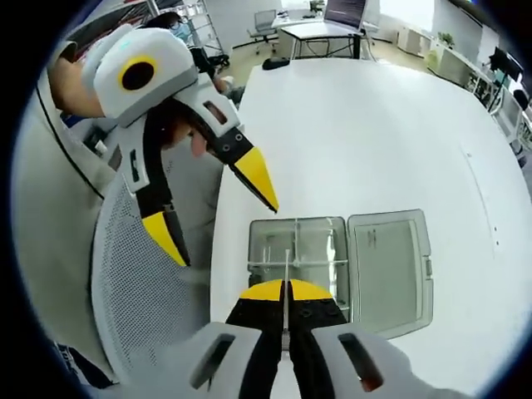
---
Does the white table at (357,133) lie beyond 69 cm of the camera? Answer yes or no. no
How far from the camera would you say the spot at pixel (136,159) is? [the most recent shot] 9.8 cm
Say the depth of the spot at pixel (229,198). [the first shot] 29.2 cm
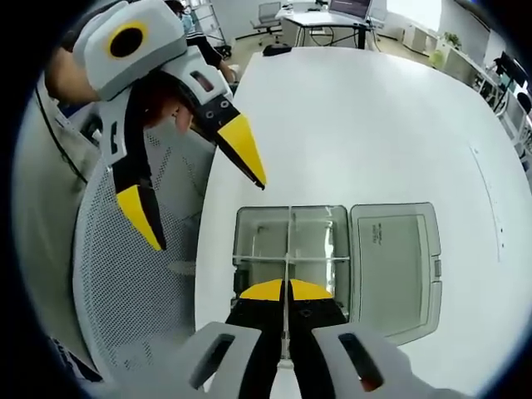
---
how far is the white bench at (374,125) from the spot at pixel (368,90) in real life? 12.6 cm
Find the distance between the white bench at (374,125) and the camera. 26.3 cm
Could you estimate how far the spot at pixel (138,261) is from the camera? 19.1 cm
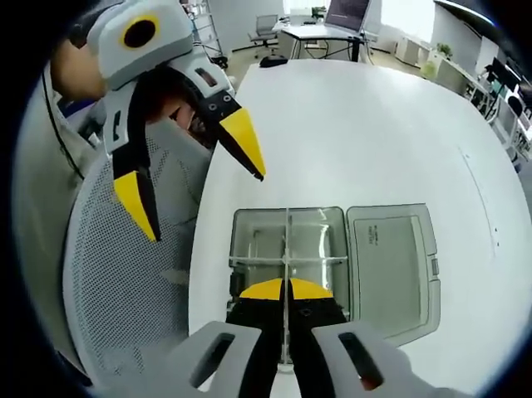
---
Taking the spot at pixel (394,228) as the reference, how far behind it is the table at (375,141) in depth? 9.7 cm
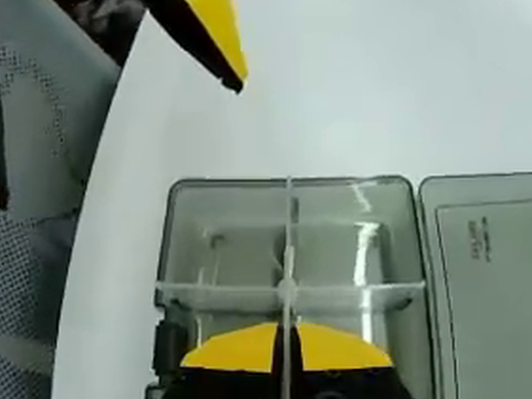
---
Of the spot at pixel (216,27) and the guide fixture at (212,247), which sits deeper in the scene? the guide fixture at (212,247)
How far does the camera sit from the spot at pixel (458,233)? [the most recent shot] 18.1 cm
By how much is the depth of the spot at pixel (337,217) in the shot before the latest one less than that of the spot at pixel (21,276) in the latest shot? 5.3 cm
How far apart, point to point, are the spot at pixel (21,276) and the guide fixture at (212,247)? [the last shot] 14.1 cm
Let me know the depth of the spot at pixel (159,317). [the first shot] 19.2 cm
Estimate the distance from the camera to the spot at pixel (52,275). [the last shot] 25.3 cm
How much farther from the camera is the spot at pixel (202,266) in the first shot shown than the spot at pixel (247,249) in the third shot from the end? 7.6 cm
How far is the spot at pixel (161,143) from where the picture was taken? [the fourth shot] 26.2 cm
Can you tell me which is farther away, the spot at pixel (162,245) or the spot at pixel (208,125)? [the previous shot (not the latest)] the spot at pixel (162,245)
